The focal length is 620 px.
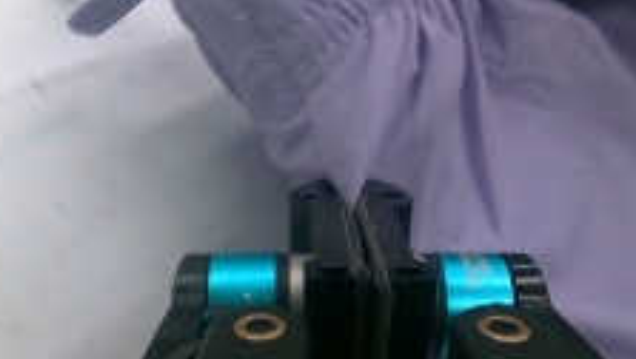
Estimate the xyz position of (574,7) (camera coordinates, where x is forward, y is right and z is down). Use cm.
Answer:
(19.4, 7.7, -5.2)

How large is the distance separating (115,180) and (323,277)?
75 millimetres

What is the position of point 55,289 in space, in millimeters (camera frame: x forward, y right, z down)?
(119, -52, 22)

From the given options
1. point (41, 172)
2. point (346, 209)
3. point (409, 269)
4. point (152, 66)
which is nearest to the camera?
point (409, 269)

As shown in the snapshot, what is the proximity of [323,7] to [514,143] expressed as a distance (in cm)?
7.8

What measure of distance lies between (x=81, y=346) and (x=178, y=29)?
0.10 metres

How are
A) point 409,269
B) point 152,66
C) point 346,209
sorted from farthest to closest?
point 152,66, point 346,209, point 409,269

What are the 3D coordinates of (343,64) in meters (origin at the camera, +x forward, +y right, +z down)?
(0.139, 0.005, -0.025)

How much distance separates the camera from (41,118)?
0.14m

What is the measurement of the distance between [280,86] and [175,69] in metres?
0.05

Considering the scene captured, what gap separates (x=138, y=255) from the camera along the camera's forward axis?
13.0 cm

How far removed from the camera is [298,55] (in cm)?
13.5

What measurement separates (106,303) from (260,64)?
0.198 feet

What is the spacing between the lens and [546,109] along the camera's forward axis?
0.19m

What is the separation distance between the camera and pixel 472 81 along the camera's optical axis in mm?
177

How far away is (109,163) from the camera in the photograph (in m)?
0.14

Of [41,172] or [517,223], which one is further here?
[517,223]

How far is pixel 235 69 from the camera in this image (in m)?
0.14

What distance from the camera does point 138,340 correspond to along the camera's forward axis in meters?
0.12

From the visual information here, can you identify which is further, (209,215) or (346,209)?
(209,215)

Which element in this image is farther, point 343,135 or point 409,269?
point 343,135

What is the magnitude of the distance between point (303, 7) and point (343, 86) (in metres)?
0.02

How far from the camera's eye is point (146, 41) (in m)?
0.17
